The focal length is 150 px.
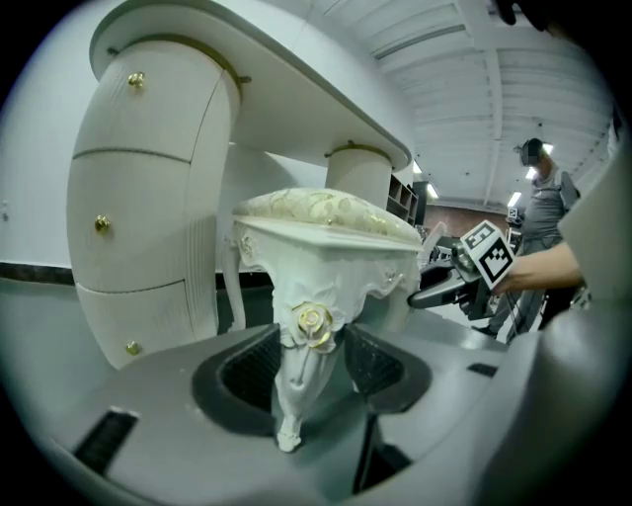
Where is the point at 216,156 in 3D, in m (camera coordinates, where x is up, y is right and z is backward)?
(0.215, -0.221, -0.266)

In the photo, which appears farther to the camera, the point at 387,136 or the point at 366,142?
the point at 366,142

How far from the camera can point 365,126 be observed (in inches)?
14.29

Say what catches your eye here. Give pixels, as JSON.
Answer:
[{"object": "gold-edged rose", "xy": [313, 323]}]

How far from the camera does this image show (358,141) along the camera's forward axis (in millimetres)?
457

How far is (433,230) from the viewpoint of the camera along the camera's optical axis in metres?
0.923

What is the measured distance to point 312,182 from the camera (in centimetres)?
87.3

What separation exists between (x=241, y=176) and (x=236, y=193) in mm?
87

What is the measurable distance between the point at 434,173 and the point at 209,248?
16.398 feet

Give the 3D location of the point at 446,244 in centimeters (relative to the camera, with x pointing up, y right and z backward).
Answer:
(16.1, 284.5, -260.6)

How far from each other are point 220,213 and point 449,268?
0.836 meters

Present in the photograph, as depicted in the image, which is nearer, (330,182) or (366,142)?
(366,142)

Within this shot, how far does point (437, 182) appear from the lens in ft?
11.573

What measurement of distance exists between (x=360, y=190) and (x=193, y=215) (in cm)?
50.6

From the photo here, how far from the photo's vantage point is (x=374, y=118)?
1.121 ft

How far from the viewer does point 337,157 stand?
53.0cm

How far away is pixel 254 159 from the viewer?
649 mm

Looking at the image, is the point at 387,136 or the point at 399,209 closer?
the point at 387,136
